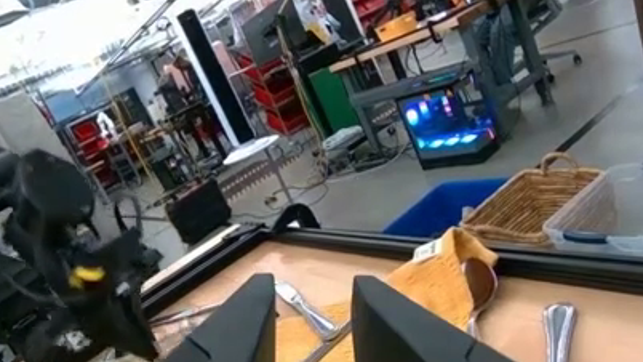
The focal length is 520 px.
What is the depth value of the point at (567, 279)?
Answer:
Approximately 423 millimeters.
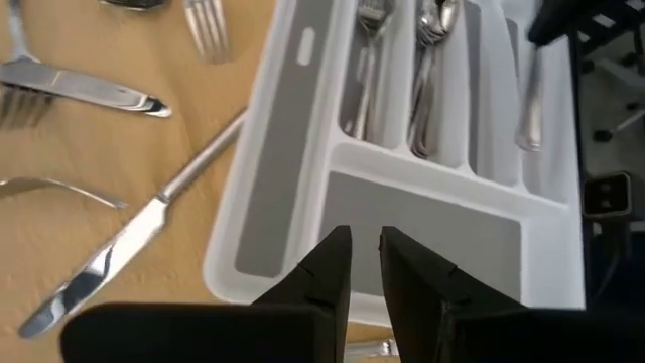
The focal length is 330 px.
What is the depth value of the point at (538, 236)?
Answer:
Approximately 315 millimeters.
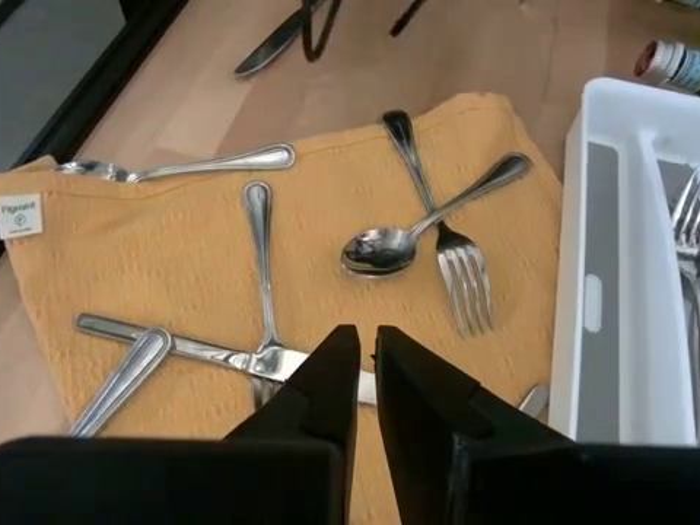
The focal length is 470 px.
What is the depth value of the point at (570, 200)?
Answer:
Approximately 335 millimeters.
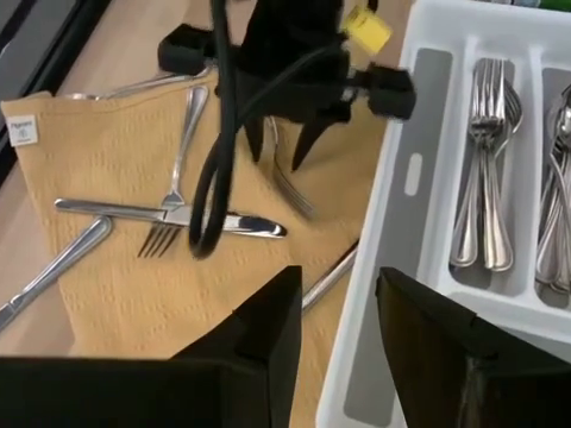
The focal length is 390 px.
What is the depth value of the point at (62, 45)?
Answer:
Approximately 425 millimeters.
